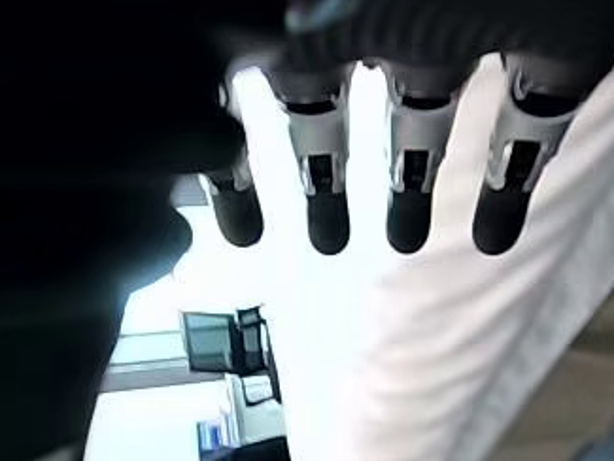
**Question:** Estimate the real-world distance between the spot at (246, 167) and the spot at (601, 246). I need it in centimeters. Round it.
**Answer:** 29 centimeters

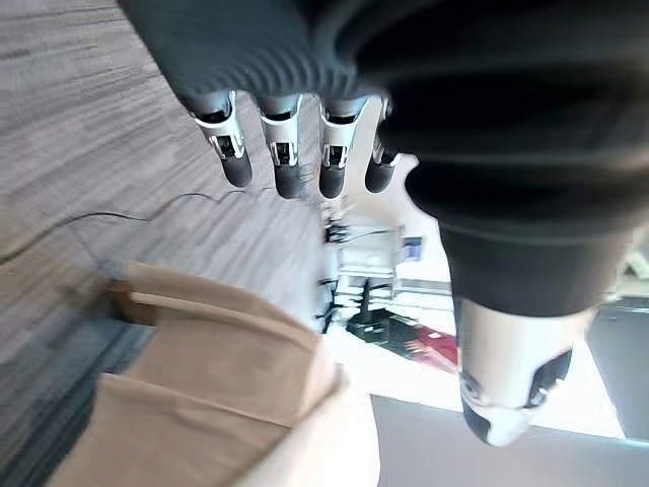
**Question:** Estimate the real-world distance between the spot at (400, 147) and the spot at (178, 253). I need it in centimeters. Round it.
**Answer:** 113 centimeters

